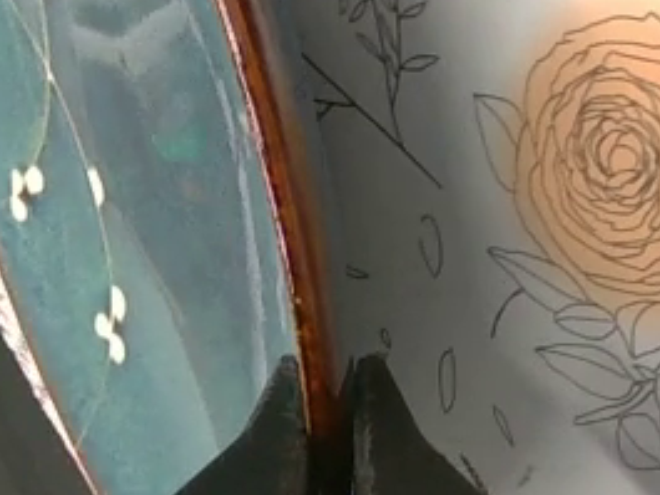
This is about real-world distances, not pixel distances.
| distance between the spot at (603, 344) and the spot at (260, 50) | 2.8 in |
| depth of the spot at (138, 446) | 9.5 in |
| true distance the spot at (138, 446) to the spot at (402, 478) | 6.2 in |
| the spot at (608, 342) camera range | 5.6 in |
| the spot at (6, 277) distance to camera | 11.2 in |
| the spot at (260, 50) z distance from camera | 4.2 in |
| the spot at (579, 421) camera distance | 5.9 in |
